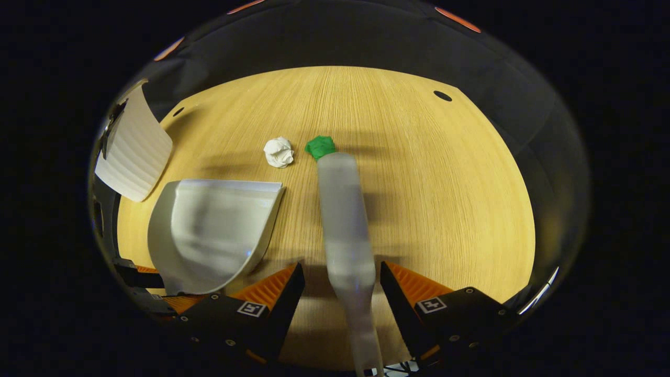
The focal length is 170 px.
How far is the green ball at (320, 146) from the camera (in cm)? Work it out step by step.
Actual span ≈ 3.4 cm
Endpoints: (308, 153), (333, 141)
Apparent span = √((333 - 308)² + (153 - 141)²) = 28 px
Distance from the camera = focal length · actual span / apparent span = 170 · 3.4 / 28 = 20.6 cm
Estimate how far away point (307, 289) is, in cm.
14.1
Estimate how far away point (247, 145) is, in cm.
21.2
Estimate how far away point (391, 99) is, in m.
0.266
